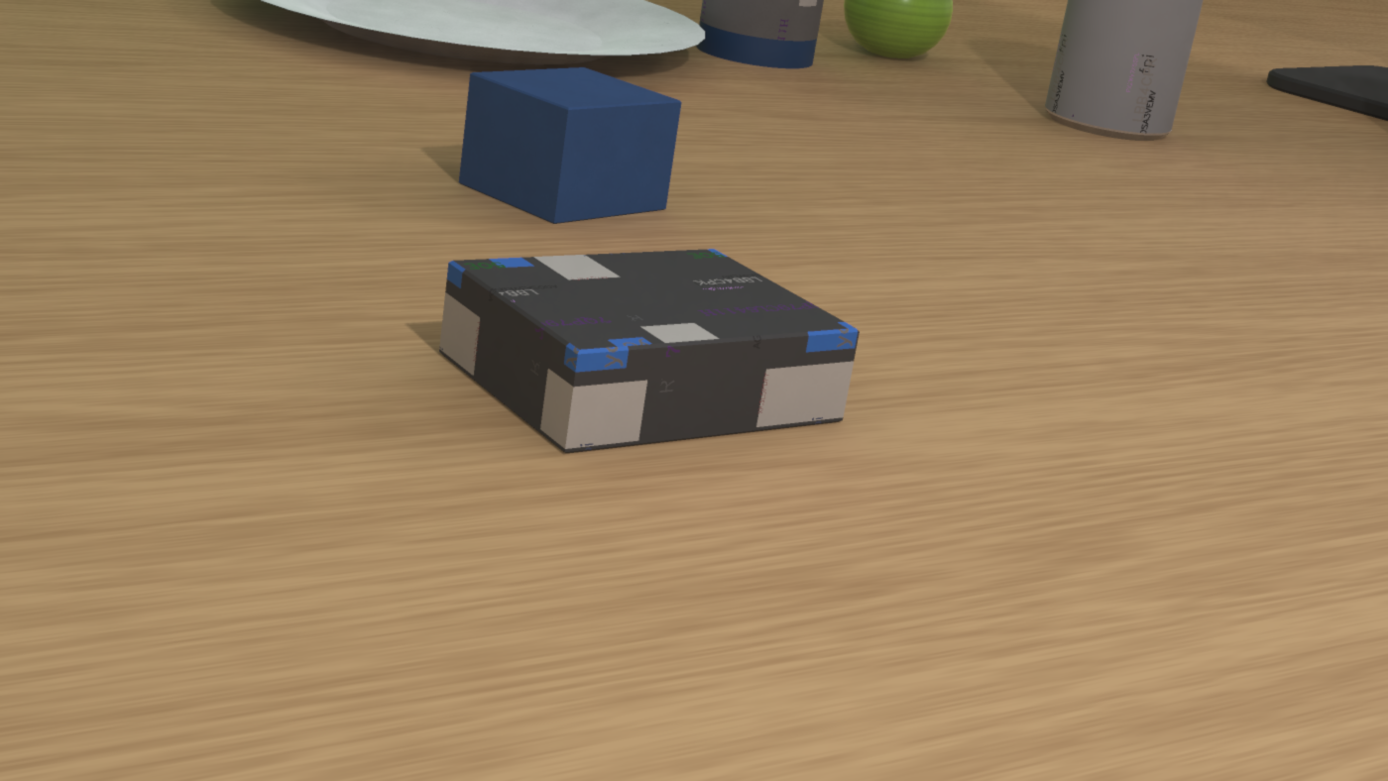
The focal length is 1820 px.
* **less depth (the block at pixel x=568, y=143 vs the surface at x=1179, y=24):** the block at pixel x=568, y=143
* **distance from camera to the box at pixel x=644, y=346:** 439 mm
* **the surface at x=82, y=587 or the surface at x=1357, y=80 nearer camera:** the surface at x=82, y=587
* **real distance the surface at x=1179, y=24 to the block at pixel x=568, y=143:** 417 mm
